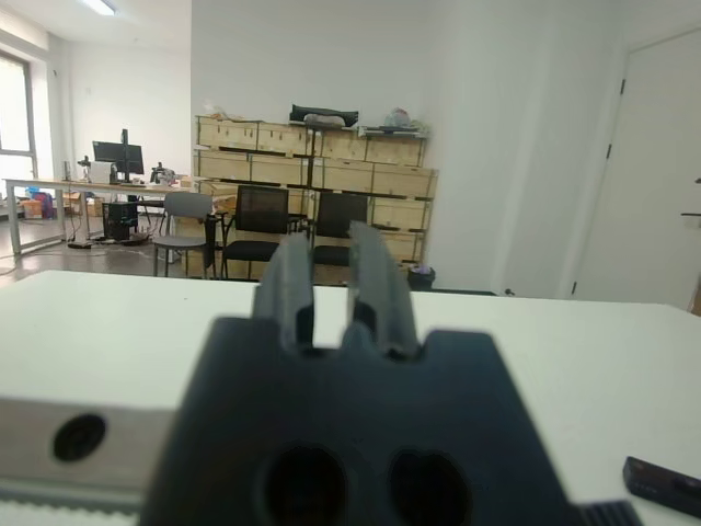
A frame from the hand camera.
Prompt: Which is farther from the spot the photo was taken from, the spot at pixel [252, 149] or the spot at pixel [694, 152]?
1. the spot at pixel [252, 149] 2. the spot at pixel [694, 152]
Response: 1. the spot at pixel [252, 149]

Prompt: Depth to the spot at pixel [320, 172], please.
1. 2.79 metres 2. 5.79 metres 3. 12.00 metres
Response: 1. 2.79 metres

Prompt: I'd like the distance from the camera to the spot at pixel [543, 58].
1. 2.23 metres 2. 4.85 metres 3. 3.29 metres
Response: 1. 2.23 metres

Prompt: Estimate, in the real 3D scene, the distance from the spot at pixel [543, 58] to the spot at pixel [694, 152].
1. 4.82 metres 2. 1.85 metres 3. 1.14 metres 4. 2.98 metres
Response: 3. 1.14 metres

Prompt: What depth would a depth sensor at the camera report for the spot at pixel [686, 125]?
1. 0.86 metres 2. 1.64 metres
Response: 2. 1.64 metres

